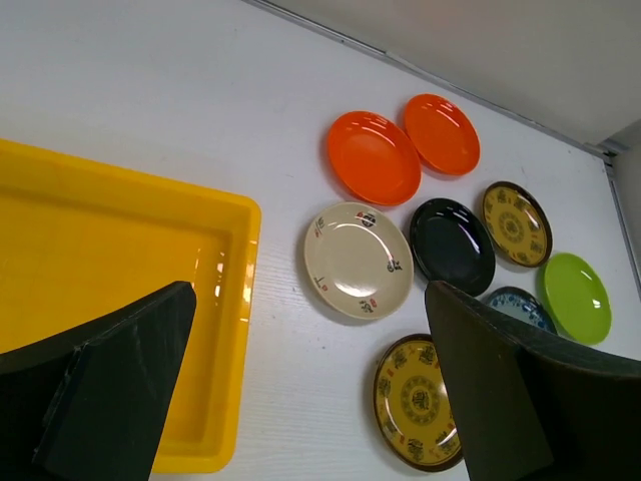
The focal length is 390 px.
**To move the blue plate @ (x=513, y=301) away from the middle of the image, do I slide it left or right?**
Right

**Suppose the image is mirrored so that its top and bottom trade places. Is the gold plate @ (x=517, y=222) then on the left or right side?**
Right

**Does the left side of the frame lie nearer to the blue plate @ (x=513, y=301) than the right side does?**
No

